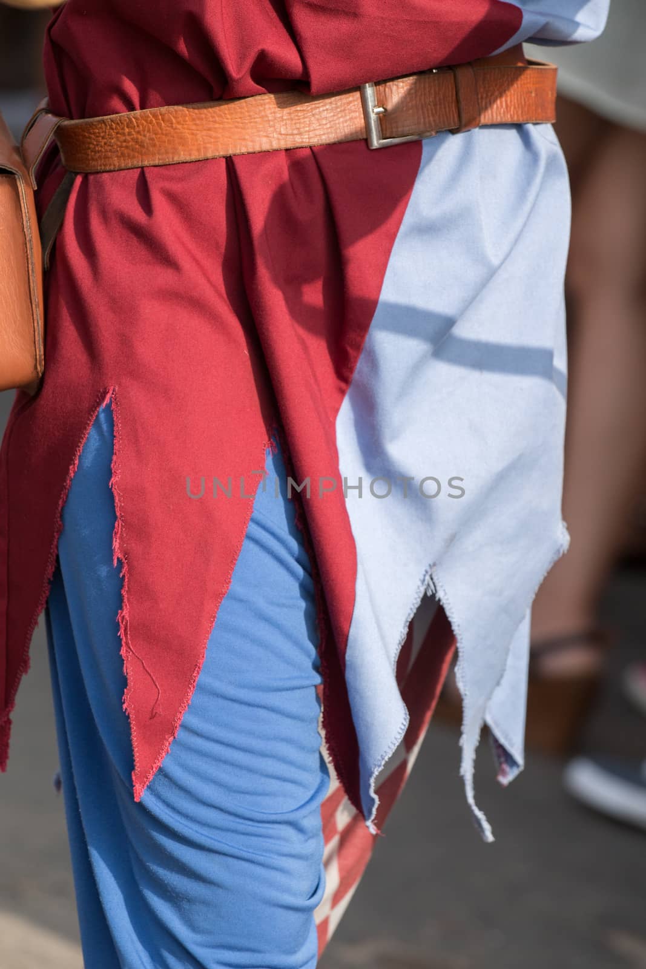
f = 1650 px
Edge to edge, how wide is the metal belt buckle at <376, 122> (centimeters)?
4.8 cm
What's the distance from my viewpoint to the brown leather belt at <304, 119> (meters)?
Around 1.126 m.
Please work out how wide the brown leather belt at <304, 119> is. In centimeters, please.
3.8 cm, roughly.
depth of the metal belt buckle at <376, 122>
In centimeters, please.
I'd estimate 114.2 cm.
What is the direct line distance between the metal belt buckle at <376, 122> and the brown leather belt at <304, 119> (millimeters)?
Somewhere around 52 mm.
